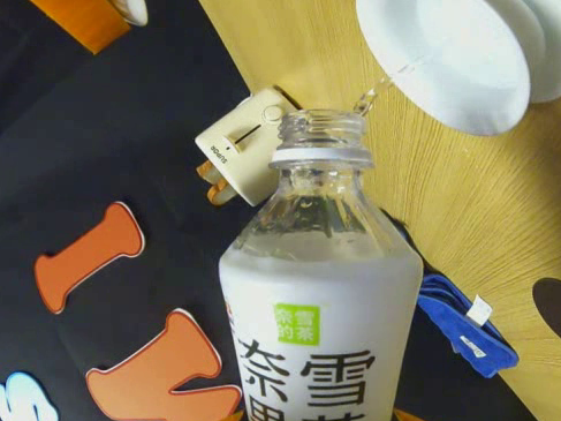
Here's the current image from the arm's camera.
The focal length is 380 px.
I'd like to know the distance between the point at (54, 135) and the point at (265, 271).
A) 86.0 cm
B) 150.4 cm
-> A)
Find the depth of the point at (305, 291).
A) 2.9 cm
B) 4.8 cm
C) 8.1 cm
-> C)
As seen in the photo, which lies farther from the camera: the point at (76, 238) or the point at (265, 271)?
A) the point at (265, 271)
B) the point at (76, 238)
-> B)
How far away from the viewer does the point at (54, 135) sit?
A) 49.7 cm
B) 107.0 cm
C) 156.9 cm
D) 72.9 cm
-> D)
Okay, the point at (275, 238) versus the point at (207, 122): which one's closer to the camera?
A) the point at (207, 122)
B) the point at (275, 238)
-> B)
